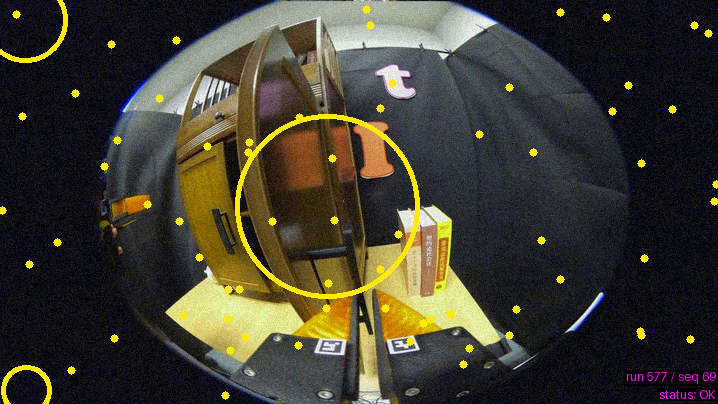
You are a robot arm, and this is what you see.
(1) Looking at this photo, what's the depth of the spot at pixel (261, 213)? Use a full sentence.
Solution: The spot at pixel (261, 213) lies at roughly 8.4 cm from the camera.
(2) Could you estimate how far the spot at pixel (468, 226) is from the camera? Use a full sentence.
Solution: The depth at the spot at pixel (468, 226) is 88.7 cm.
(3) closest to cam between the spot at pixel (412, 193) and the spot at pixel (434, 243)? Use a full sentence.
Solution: Out of the spot at pixel (412, 193) and the spot at pixel (434, 243), closest to the camera is the spot at pixel (434, 243).
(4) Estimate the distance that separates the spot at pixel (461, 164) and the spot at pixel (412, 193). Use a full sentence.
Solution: As the crow flies, the spot at pixel (461, 164) to the spot at pixel (412, 193) is 33.3 cm.
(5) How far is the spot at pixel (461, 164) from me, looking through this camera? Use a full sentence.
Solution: The camera sees the spot at pixel (461, 164) at a depth of 81.9 cm.
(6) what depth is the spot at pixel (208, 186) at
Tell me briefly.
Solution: The spot at pixel (208, 186) sits 37.3 cm from the camera.
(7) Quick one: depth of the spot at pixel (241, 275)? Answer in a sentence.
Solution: The distance from the camera to the spot at pixel (241, 275) comes out to 46.4 cm.
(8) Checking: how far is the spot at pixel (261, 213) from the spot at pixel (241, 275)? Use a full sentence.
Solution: The estimated distance from the spot at pixel (241, 275) to the spot at pixel (261, 213) is 58.2 cm.
